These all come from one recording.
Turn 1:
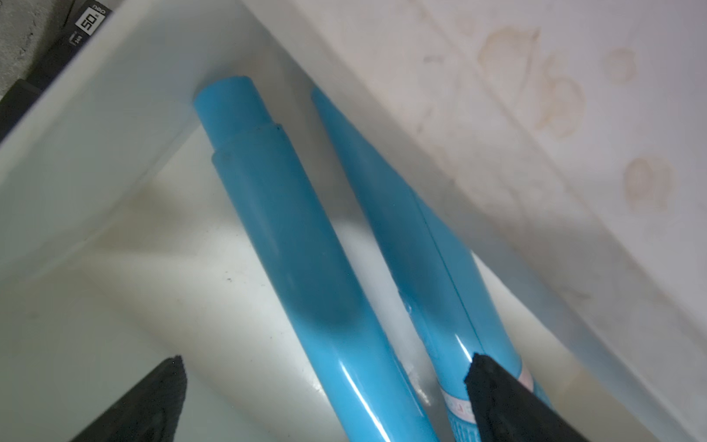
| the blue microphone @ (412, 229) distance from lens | 11 cm |
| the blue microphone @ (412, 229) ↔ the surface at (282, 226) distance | 5 cm |
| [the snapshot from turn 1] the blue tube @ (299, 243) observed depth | 11 cm |
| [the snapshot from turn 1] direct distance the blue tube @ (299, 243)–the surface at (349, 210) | 3 cm |
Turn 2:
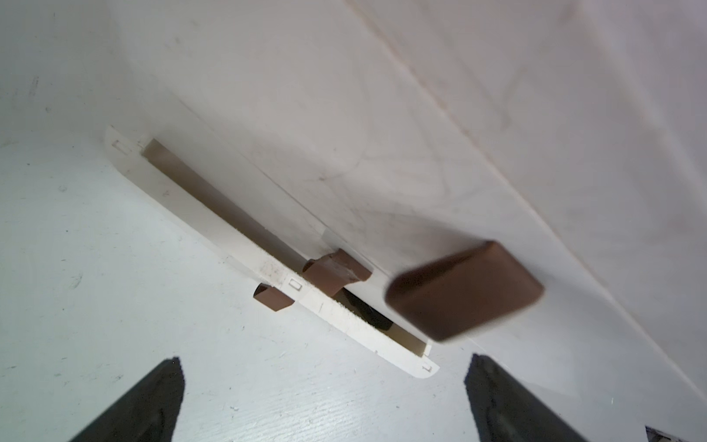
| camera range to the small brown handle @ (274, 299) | 22 cm |
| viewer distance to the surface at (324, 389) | 27 cm |
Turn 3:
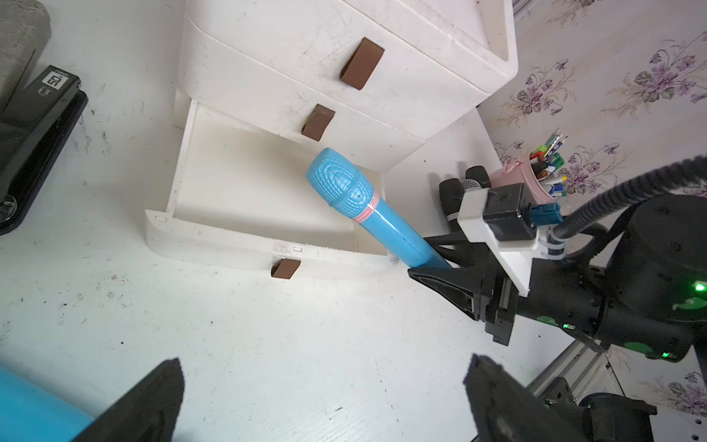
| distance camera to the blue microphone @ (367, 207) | 27 cm |
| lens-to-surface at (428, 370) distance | 43 cm |
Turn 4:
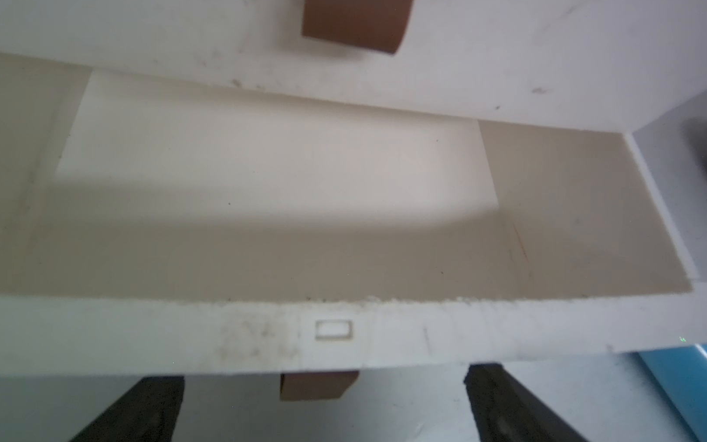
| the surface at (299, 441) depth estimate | 12 cm |
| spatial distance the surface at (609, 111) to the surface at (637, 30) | 3 cm |
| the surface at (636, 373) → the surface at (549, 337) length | 14 cm |
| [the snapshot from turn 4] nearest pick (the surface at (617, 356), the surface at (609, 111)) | The surface at (609, 111) |
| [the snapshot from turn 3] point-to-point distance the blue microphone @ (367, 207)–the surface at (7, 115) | 30 cm |
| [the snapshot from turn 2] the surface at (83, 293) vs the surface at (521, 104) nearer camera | The surface at (521, 104) |
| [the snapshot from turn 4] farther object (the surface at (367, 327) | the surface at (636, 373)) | The surface at (636, 373) |
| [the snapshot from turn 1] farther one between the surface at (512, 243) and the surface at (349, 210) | The surface at (349, 210) |
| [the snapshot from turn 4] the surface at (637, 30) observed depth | 9 cm |
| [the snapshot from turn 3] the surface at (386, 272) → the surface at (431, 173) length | 23 cm |
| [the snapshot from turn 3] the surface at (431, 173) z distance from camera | 58 cm |
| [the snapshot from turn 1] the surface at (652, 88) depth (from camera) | 7 cm |
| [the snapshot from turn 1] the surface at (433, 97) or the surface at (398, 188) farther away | The surface at (398, 188) |
